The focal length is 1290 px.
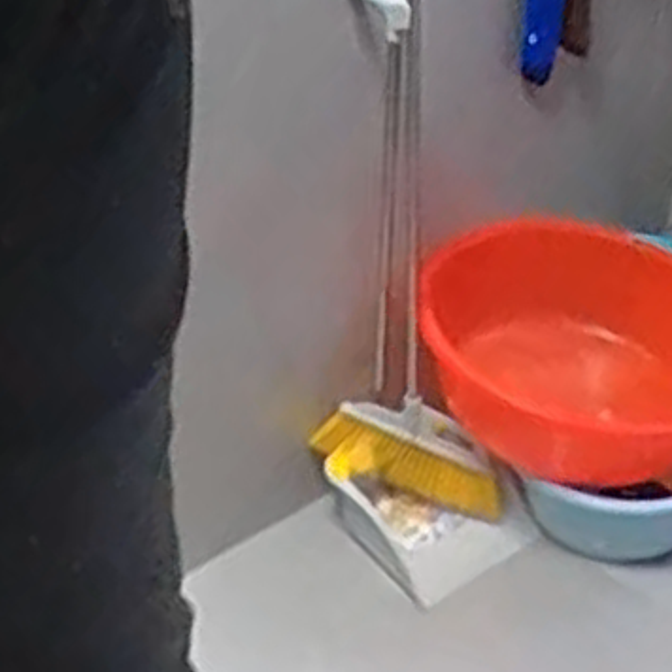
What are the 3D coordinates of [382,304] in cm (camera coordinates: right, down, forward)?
(6.7, -4.5, 186.7)

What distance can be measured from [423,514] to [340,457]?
0.154 meters

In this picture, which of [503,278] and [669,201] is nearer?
[503,278]

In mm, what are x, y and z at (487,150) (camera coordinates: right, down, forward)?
(229, -281, 1927)

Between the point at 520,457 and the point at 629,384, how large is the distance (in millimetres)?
198

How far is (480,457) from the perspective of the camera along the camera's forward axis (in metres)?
1.890

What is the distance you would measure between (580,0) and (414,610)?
965mm

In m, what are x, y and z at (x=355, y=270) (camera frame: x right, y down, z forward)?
(0.029, -0.094, 1.863)

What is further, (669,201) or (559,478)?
(669,201)

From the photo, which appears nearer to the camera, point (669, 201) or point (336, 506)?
point (336, 506)

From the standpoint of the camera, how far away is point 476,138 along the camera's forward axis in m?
1.922

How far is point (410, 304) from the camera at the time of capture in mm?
1851

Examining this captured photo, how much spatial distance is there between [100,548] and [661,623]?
1680 millimetres

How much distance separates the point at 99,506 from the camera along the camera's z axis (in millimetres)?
254

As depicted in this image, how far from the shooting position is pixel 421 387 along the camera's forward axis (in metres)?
1.861

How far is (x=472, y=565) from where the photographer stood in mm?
1926

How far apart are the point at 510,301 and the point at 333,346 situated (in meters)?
0.269

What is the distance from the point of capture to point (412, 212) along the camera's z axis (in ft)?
5.933

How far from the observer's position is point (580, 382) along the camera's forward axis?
188.0 centimetres

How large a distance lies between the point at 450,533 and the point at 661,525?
311 mm

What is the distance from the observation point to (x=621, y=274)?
190.2 cm
